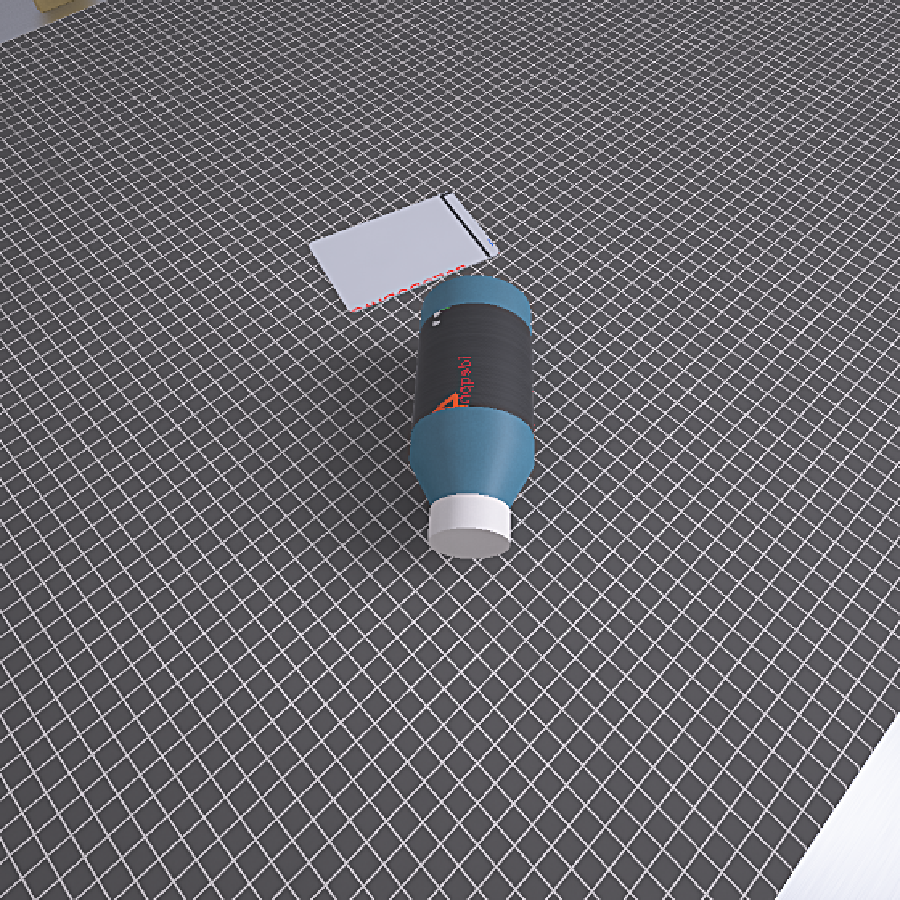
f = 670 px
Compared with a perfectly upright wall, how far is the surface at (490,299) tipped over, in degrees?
Approx. 77°.
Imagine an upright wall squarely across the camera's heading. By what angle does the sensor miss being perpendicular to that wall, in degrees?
Approx. 30°.
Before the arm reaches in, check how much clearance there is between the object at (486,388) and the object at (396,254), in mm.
Approx. 38 millimeters.
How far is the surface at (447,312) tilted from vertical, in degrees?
Approx. 60°.
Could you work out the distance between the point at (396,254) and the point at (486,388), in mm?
Approx. 132 millimeters.
